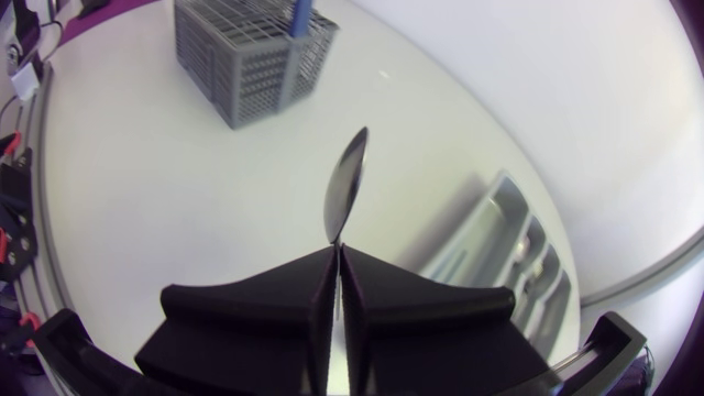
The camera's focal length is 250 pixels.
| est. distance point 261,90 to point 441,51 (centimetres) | 57.5 |
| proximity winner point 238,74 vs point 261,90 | point 238,74 |
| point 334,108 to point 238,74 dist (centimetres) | 17.7 |
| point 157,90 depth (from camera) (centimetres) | 27.2 |
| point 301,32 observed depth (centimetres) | 22.0 |
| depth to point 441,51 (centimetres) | 59.7 |
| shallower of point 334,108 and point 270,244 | point 270,244 |
